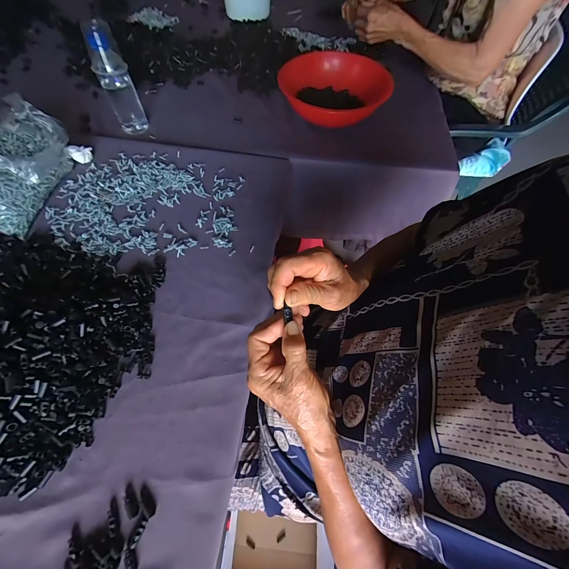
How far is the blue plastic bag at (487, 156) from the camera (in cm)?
78.2
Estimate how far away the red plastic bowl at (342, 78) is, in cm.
61.5
